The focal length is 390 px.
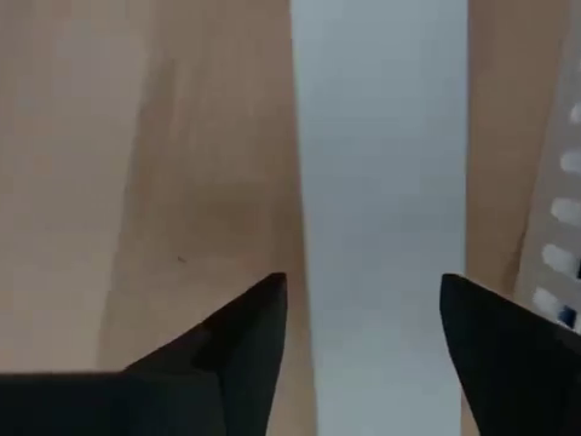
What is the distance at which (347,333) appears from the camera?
0.451ft

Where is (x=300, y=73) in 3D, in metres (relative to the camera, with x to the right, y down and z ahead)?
(0.003, -0.045, 0.123)

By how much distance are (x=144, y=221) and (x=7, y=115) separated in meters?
0.052

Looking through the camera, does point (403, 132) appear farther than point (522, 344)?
Yes

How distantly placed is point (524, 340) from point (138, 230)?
116 mm

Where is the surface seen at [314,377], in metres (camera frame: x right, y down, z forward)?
(0.009, 0.057, 0.141)

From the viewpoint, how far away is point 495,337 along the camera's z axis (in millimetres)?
72

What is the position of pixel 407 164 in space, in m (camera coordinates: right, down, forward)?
(0.039, -0.018, 0.127)

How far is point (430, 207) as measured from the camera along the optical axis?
0.424ft

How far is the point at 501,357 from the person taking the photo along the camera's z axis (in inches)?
2.73

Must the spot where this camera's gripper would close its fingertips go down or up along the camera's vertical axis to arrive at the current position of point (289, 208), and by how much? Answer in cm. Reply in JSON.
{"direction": "up", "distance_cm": 2.2}

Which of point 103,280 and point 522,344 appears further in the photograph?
point 103,280

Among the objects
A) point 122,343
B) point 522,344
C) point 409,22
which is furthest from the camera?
point 122,343

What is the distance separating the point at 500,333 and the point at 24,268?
144 millimetres

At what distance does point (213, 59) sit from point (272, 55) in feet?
0.060

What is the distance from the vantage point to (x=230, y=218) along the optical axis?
0.132m

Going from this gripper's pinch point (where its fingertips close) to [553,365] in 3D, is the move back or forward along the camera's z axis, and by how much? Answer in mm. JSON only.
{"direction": "back", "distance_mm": 52}

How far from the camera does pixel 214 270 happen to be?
0.445 feet

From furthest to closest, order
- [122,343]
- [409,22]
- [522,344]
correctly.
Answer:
1. [122,343]
2. [409,22]
3. [522,344]

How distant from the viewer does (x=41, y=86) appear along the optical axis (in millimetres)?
128

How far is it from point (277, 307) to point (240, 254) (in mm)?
47

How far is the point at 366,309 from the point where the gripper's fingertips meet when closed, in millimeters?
32

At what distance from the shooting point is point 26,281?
5.45 inches

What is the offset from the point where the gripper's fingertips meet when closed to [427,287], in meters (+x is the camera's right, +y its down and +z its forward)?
(0.027, 0.005, 0.026)

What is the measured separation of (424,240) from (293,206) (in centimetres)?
4.6

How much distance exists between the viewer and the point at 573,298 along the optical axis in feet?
0.329
